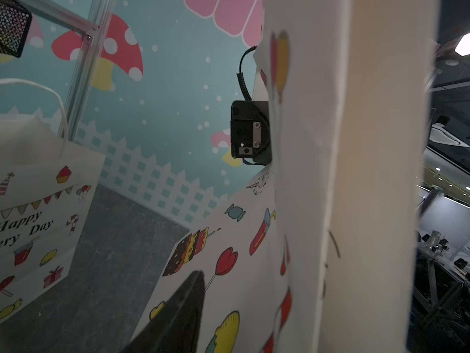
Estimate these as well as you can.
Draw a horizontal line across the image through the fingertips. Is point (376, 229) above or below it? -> Above
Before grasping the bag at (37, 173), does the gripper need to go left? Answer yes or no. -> Yes
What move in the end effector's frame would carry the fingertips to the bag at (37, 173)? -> Left: 29.6 cm; down: 3.2 cm; forward: 17.0 cm
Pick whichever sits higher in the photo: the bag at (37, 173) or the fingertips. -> The bag at (37, 173)
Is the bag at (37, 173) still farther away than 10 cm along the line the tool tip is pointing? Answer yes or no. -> Yes
